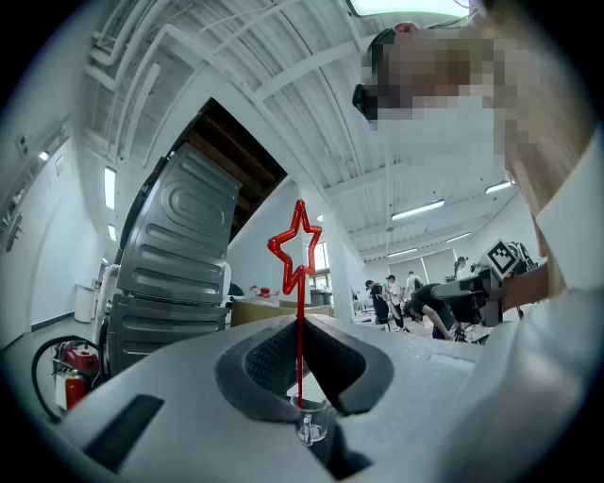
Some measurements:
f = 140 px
<question>point x=395, y=202 vs point x=196, y=215, which is further away
Tell me briefly.</question>
<answer>The farther one is point x=395, y=202.</answer>
<question>Where in the image can you see the red star stick?</question>
<answer>x=296, y=248</answer>
